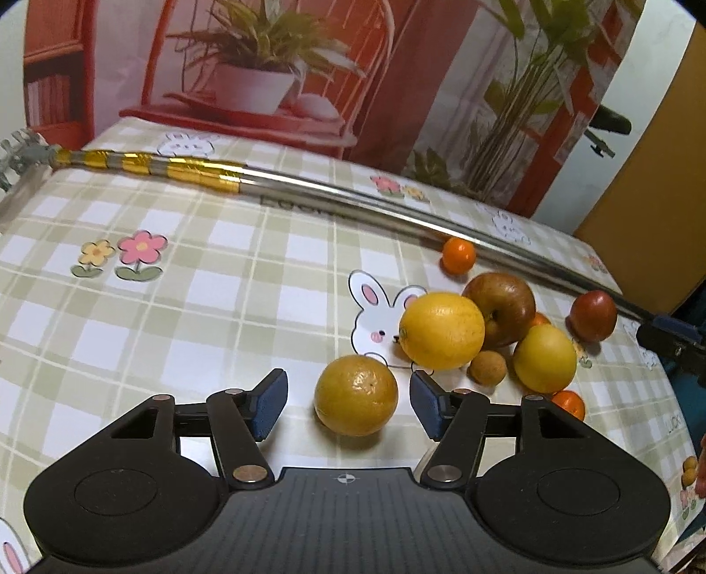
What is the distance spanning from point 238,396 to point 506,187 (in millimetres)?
766

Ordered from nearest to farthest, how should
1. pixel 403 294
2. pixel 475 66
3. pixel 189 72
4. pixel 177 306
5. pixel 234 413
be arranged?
pixel 234 413 → pixel 177 306 → pixel 403 294 → pixel 189 72 → pixel 475 66

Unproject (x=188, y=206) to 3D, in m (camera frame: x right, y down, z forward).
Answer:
(-0.141, -0.081, 0.266)

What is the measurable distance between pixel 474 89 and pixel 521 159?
8.23 inches

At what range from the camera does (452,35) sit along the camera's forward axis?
1.382ft

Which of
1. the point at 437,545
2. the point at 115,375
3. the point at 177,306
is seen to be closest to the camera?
the point at 437,545

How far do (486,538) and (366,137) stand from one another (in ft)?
2.13

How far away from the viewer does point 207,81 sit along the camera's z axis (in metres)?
0.45

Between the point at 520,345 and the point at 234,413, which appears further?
the point at 520,345

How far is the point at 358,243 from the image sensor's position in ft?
0.99

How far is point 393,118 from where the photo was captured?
1.830 feet

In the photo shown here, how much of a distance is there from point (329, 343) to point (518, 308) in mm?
146

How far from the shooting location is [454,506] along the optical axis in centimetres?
4.9

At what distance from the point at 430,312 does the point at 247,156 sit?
0.942 feet

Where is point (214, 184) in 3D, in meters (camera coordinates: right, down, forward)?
(-0.124, -0.106, 0.284)

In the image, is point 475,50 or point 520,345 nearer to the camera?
point 520,345

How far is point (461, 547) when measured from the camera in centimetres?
3.9

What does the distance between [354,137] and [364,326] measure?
475mm

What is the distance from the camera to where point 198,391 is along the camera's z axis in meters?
0.17

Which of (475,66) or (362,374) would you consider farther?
(475,66)

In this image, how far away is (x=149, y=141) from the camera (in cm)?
32.5

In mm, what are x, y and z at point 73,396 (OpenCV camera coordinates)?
(-158, 58, 135)

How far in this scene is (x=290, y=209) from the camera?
1.000 ft
